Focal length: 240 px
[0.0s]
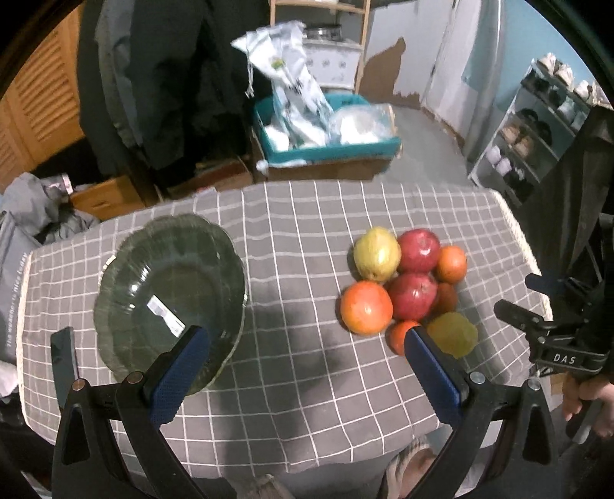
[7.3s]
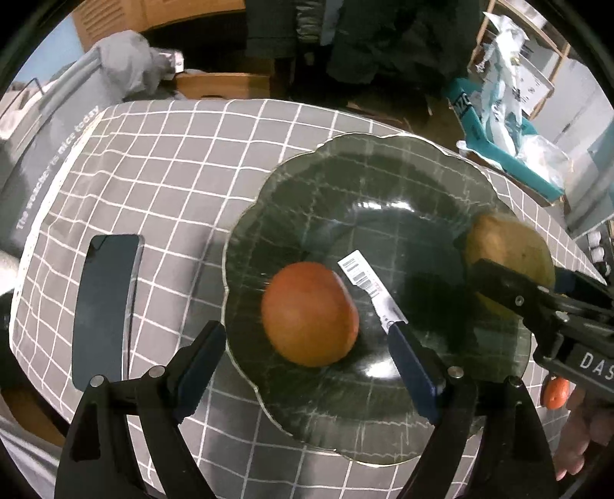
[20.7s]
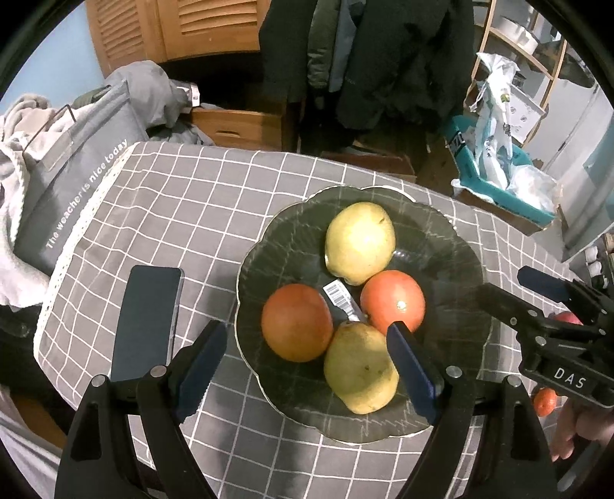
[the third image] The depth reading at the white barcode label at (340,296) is 23.6 cm.
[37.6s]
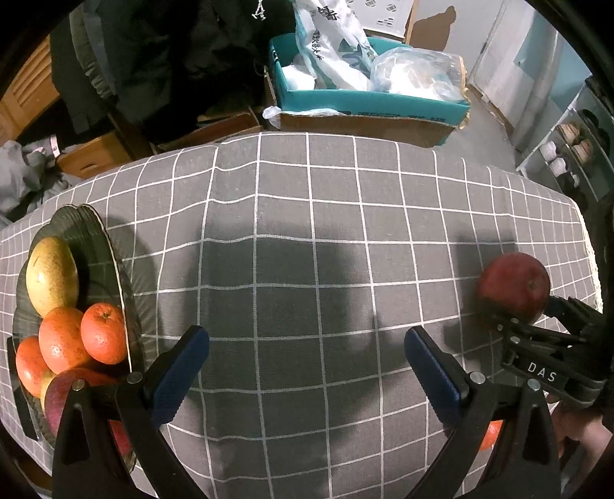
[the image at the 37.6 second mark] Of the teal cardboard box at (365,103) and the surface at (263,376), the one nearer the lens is the surface at (263,376).
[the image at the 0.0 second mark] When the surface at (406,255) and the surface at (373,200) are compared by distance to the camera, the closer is the surface at (406,255).
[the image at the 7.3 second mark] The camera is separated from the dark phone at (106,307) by 15.1 cm.
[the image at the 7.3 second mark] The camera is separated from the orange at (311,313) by 11.7 cm.
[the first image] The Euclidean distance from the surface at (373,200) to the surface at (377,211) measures 2.0 cm.
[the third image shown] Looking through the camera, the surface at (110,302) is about 20.6 cm away.
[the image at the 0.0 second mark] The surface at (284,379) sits 23.5 cm from the camera.
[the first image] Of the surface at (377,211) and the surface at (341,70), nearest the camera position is the surface at (377,211).
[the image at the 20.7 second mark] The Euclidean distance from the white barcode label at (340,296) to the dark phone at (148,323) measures 20.6 cm.
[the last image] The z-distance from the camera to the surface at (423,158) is 18.8 cm.
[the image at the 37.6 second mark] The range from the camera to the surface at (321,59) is 28.1 cm.
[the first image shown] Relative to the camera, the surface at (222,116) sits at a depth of 50.1 cm.
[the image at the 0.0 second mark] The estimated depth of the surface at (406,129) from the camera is 126.0 cm.
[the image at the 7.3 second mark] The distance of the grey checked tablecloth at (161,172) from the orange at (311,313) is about 21.5 cm.
